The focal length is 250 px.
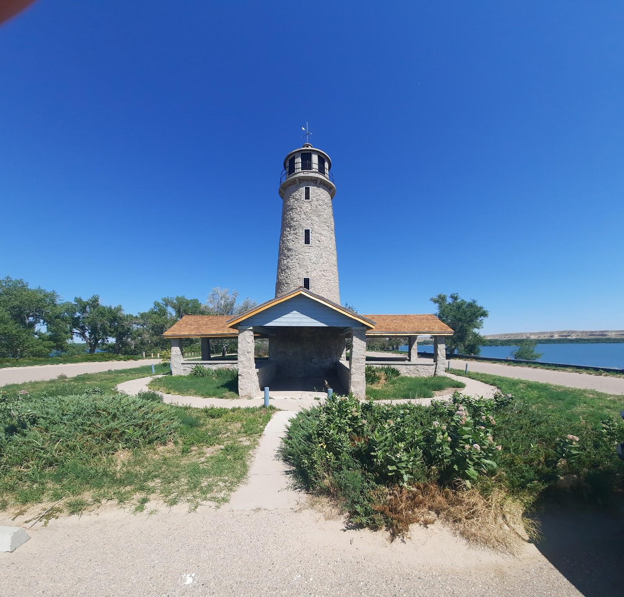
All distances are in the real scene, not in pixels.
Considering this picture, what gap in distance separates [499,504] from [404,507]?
143 centimetres

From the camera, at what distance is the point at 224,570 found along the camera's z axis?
2.87m

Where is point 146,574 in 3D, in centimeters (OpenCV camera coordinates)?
(-187, 312, 281)

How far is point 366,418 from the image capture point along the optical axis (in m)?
5.52

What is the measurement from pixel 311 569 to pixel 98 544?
9.18ft

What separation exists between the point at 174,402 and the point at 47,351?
4070 cm

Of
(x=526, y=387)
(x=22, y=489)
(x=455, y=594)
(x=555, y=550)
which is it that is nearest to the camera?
(x=455, y=594)

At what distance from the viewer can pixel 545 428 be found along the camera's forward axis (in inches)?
219

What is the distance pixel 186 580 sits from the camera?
2.74 metres

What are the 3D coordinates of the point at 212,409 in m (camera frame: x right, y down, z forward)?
(-3.41, 3.82, 8.54)

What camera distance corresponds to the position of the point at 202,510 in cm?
390

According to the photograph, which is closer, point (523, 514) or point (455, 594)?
point (455, 594)

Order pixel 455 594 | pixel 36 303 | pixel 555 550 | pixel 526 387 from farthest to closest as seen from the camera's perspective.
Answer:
pixel 36 303, pixel 526 387, pixel 555 550, pixel 455 594

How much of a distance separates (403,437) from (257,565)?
2806mm

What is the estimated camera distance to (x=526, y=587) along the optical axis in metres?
2.75

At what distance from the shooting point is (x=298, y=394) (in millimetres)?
10984

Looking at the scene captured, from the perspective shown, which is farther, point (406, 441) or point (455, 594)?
point (406, 441)

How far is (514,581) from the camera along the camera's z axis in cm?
282

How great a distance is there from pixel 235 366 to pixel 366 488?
512 inches

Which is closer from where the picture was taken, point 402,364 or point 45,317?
point 402,364

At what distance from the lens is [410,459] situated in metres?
4.00

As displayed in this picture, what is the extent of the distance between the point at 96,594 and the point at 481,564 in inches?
170

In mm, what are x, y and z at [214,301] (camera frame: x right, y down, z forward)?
(-15547, 434, 39531)
